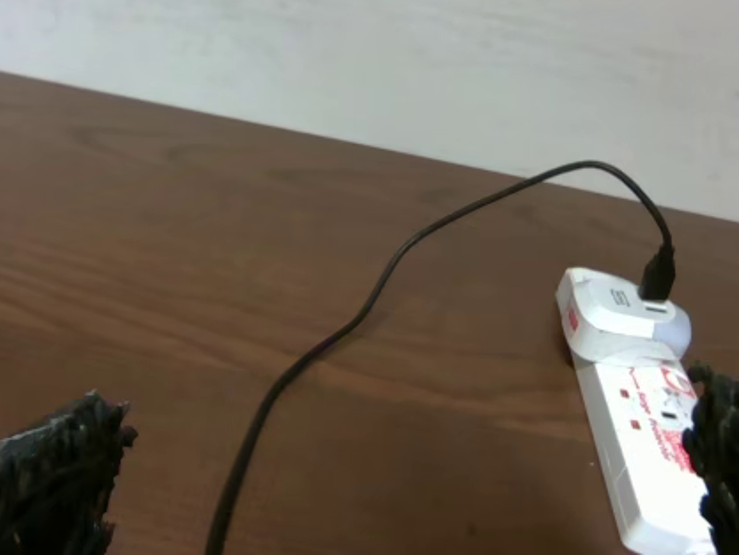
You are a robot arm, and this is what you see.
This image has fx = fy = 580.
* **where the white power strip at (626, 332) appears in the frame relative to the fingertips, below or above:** above
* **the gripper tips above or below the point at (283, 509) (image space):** above
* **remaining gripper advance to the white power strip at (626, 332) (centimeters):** 20.3
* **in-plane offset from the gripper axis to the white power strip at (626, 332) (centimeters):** right 13.3; down 11.6
